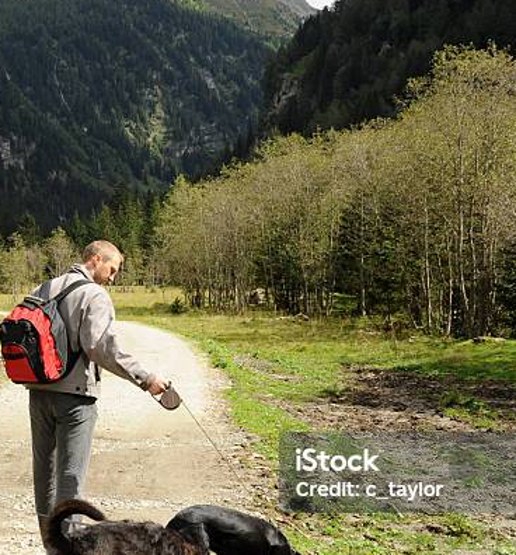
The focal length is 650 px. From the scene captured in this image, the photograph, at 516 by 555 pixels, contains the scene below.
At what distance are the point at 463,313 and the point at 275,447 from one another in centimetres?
2885

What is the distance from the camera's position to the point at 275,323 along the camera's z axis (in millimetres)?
52627

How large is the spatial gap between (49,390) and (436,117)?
33191mm

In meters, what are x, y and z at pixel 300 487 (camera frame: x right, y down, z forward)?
(0.76, 3.69, 11.32)

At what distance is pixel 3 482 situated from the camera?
10.1 metres

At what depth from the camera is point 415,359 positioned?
30.0 m

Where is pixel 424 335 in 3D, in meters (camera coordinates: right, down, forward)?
(9.92, 3.51, 39.43)

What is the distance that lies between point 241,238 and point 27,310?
57.6 m

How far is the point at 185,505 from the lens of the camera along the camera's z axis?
31.1 feet

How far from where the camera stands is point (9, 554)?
7204mm

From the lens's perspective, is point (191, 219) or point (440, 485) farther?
point (191, 219)

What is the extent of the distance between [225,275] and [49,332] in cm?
6803

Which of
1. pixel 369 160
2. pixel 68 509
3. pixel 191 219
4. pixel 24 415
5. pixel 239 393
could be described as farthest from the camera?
pixel 191 219

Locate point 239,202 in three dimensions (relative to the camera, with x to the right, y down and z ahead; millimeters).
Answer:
(-1807, -6983, 62232)

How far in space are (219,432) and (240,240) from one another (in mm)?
49434

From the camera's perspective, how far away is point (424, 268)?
140 feet

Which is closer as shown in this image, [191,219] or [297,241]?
[297,241]

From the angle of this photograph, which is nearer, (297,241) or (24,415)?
(24,415)

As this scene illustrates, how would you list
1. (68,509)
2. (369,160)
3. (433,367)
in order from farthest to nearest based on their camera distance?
(369,160)
(433,367)
(68,509)

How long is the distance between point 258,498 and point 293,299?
5795cm

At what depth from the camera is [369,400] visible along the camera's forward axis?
20771mm

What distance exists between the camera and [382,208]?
4743cm

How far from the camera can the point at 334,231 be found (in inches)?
2106
